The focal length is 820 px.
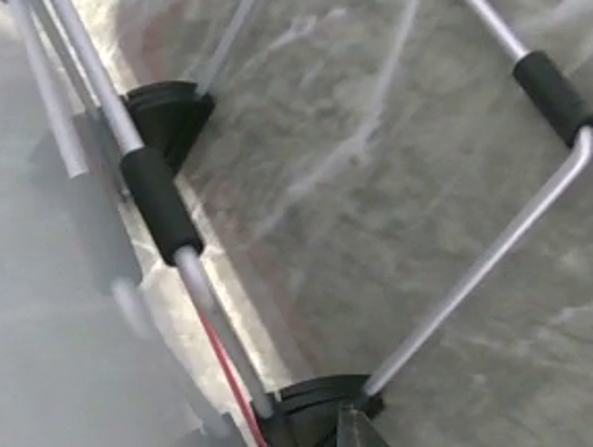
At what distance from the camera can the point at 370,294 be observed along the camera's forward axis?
0.269m

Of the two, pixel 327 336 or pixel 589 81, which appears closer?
pixel 589 81

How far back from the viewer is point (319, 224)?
29.1 cm

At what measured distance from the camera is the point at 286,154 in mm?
309

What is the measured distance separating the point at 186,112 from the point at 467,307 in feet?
0.519

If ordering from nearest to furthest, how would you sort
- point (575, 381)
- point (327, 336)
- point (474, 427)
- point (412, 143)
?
point (575, 381) < point (474, 427) < point (412, 143) < point (327, 336)

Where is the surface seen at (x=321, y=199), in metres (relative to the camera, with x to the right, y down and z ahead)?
(0.009, -0.008, 0.292)

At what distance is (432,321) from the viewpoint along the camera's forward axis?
9.74 inches

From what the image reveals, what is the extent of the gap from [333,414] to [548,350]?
80 millimetres

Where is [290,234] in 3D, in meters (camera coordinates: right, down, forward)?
(-0.002, 0.005, 0.304)

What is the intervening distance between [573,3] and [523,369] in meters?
0.098

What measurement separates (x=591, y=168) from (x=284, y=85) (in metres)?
0.134

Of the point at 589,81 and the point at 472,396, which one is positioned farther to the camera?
the point at 472,396

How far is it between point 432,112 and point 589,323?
0.082 m

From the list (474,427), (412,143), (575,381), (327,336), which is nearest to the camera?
(575,381)

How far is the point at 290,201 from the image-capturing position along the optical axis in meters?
0.305

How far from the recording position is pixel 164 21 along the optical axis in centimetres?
38.1

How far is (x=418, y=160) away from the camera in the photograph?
257 mm

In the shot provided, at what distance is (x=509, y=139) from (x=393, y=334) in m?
0.071

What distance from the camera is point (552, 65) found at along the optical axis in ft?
0.722

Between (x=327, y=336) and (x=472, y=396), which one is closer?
(x=472, y=396)

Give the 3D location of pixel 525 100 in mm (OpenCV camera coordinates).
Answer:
(63, -33, 228)

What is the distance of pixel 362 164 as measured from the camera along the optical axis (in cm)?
27.7
